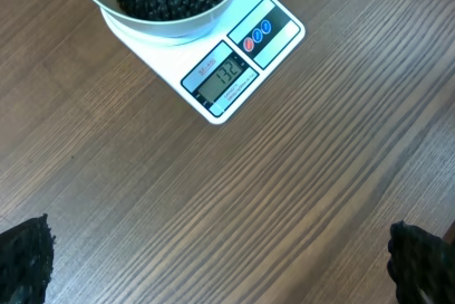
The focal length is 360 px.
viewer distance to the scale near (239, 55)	0.388 meters
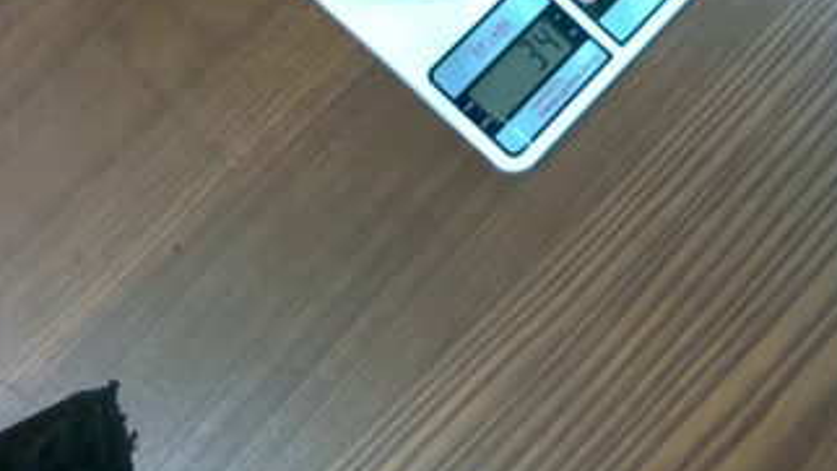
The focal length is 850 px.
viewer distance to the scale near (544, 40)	0.384 meters
